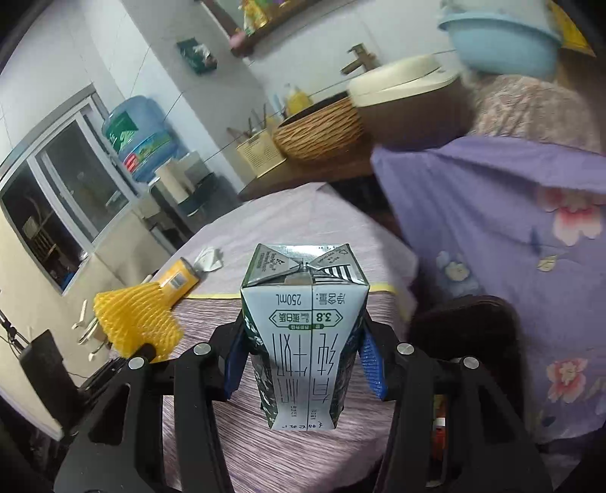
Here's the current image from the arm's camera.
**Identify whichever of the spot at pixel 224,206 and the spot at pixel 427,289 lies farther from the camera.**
spot at pixel 224,206

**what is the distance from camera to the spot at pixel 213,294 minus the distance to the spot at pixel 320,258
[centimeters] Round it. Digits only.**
32

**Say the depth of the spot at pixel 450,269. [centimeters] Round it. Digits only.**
52

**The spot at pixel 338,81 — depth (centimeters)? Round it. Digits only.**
78

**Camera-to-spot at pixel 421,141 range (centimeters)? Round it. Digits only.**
40

